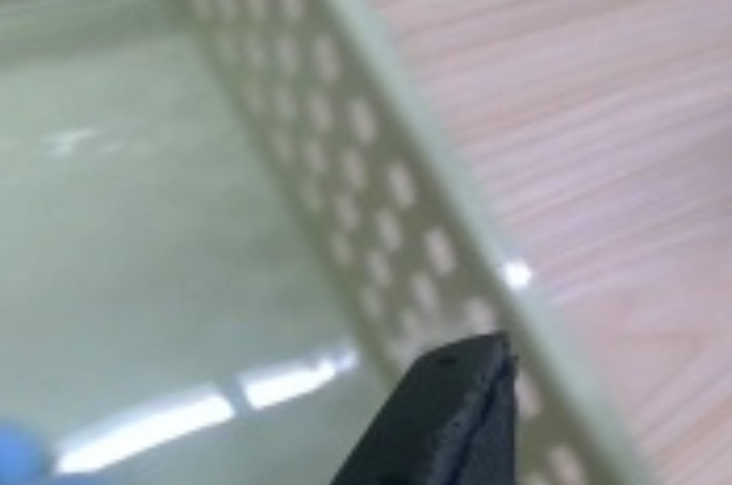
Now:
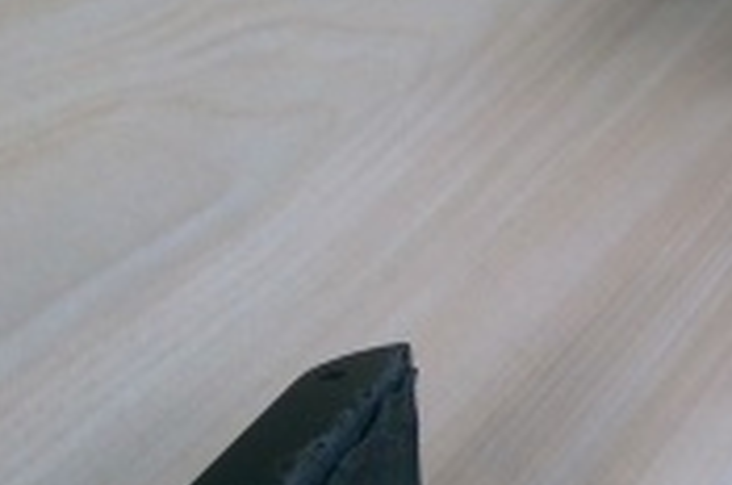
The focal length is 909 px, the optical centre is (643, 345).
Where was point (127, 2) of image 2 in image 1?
out of view
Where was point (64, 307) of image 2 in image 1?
out of view
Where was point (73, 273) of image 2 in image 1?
out of view
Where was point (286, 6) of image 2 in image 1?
out of view
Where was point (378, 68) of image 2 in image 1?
out of view
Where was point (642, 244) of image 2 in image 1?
out of view
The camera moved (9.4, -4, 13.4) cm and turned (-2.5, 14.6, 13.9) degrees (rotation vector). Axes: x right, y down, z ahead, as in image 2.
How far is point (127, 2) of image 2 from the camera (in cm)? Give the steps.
Same point in image 1: out of view, so can't triangulate
Depth by eye: about 19.5 cm
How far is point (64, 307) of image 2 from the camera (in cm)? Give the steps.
Same point in image 1: out of view, so can't triangulate
Depth by eye: about 16.0 cm
